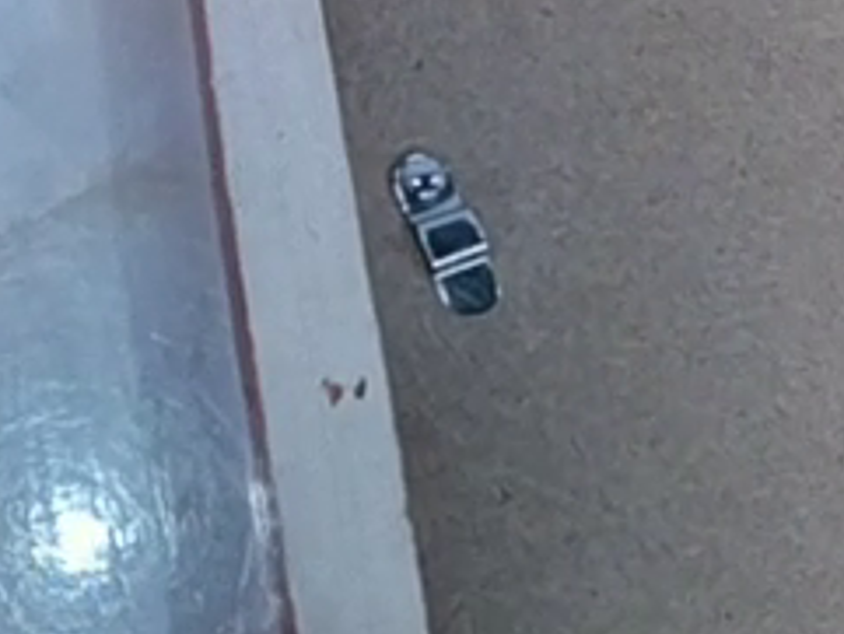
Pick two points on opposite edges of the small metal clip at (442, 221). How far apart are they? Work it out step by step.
Actual span ≈ 2.3 cm
Endpoints: (408, 150), (483, 308)
Span in the image = sqrt((483 - 408)^2 + (308 - 150)^2) = 175 px
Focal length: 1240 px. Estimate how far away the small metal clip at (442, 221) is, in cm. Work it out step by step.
Distance from the camera = focal length * actual span / span in the image = 1240 * 2.3 / 175 = 16.3 cm
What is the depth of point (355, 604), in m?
0.14
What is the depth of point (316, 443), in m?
0.14
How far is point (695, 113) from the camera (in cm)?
16.8
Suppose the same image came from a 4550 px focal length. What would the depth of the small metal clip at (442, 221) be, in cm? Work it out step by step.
Distance from the camera = focal length * actual span / span in the image = 4550 * 2.3 / 175 = 59.8 cm
